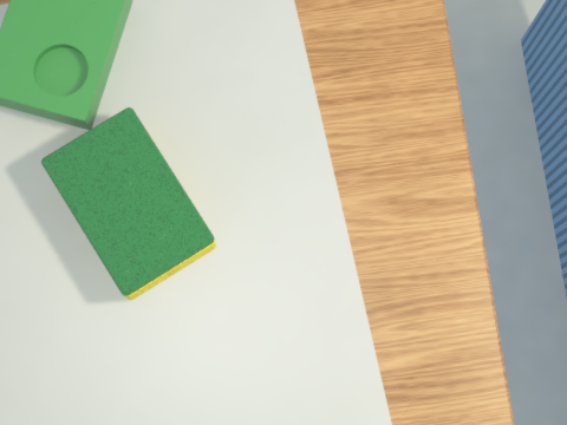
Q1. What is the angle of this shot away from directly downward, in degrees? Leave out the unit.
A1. 11

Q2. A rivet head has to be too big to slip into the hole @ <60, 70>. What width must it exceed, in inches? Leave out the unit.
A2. 1.5

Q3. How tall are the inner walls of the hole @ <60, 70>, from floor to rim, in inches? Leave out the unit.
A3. 0.3

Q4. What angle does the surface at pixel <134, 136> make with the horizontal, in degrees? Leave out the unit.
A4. 0

